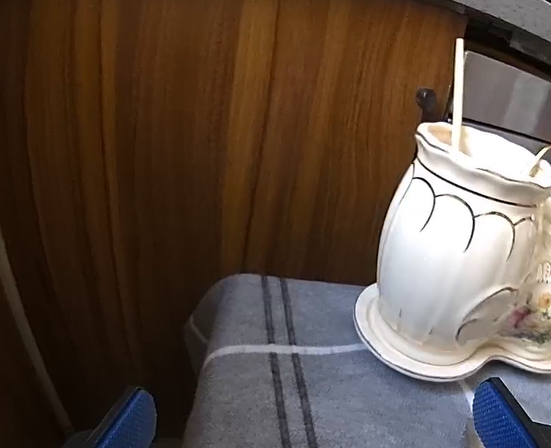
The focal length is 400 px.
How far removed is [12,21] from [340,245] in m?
0.41

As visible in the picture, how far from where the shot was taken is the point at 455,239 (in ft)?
0.61

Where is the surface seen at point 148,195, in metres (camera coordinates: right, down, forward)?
(-0.124, -0.030, 0.383)

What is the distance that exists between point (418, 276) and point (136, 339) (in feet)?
1.25

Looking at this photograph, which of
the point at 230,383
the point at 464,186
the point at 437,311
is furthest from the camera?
the point at 230,383

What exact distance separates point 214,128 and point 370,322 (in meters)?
0.22

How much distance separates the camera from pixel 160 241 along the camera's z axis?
1.344 ft

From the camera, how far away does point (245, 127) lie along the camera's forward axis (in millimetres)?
366

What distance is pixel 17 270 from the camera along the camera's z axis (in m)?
0.39

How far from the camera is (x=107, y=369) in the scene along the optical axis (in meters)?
0.48

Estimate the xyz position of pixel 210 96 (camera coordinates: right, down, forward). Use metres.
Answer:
(-0.059, -0.114, 0.347)

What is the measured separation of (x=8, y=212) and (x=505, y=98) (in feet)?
1.79

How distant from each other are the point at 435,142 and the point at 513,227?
5.8 cm

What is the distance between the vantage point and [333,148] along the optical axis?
38.9 cm

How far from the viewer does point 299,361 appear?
252 mm

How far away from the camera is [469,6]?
302mm

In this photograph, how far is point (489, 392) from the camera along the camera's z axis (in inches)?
3.61

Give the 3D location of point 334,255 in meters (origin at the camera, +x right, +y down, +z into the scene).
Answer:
(0.066, 0.035, 0.451)

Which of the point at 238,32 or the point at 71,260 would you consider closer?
the point at 238,32

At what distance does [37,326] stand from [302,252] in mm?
343

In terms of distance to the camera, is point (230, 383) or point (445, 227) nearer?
point (445, 227)

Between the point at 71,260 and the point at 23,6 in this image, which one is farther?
the point at 71,260

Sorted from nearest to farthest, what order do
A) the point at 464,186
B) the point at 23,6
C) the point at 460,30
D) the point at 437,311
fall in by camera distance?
the point at 464,186 < the point at 437,311 < the point at 23,6 < the point at 460,30
